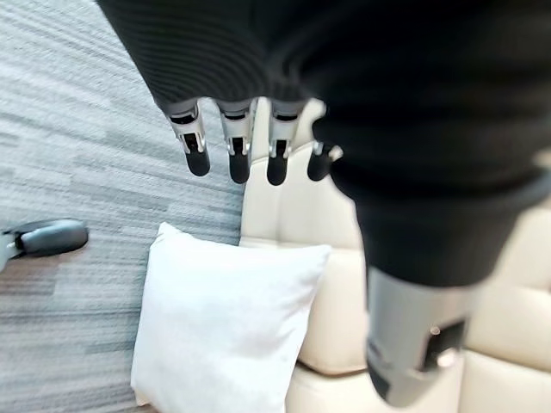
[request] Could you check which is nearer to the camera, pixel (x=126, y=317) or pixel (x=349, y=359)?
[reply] Pixel (x=349, y=359) is closest.
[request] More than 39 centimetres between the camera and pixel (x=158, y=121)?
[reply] Yes
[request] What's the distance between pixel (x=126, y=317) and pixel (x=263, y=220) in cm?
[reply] It comes to 35.3 centimetres.
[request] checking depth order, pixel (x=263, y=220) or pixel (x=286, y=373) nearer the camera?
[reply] Pixel (x=286, y=373) is nearer the lens.
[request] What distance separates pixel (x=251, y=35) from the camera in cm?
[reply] Roughly 5.9 centimetres from the viewpoint.
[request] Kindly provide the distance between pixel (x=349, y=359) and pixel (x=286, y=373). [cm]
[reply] Close to 11.3 centimetres.
